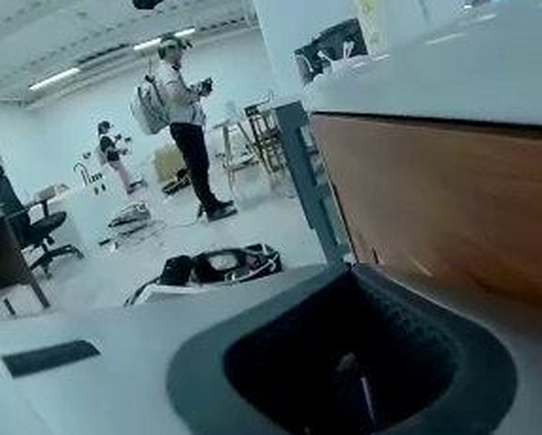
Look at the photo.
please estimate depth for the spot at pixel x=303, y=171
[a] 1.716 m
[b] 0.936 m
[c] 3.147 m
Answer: [b] 0.936 m
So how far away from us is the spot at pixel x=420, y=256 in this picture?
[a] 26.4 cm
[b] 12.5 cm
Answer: [b] 12.5 cm
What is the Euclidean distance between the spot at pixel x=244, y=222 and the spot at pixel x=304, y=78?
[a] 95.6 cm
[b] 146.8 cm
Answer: [b] 146.8 cm
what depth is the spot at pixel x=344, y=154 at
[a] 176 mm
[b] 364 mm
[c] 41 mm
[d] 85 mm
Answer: [a] 176 mm
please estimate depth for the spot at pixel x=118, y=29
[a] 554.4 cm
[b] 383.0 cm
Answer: [b] 383.0 cm
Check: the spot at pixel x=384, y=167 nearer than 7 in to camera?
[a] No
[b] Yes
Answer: [b] Yes
